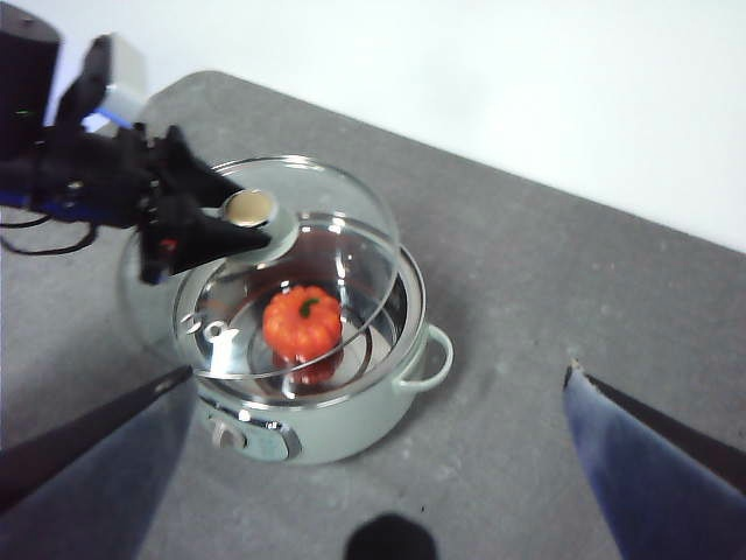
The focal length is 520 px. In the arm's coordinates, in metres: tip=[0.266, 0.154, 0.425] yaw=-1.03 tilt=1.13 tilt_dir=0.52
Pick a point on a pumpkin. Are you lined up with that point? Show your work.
Pumpkin: at (301, 323)
Where the gripper would land, going straight down: below the image
Gap right in the image ≈ -0.063 m
Gap up in the image ≈ 0.248 m
Image right, in the arm's axes = (cos(yaw), sin(yaw)) = (cos(-1.03), sin(-1.03)) = (0.515, -0.857)
Image up, in the arm's axes = (-sin(yaw), cos(yaw)) = (0.857, 0.515)
Move = gap right × image right + gap up × image up = -0.063 × (0.515, -0.857) + 0.248 × (0.857, 0.515) = (0.180, 0.182) m
Goal = tip + move = (0.266, 0.154) + (0.180, 0.182) = (0.446, 0.336) m
Length of the move = √(0.180² + 0.182²) = 0.256 m
Lined up (within 0.02 m)? 0.256 ≥ 0.02, so no
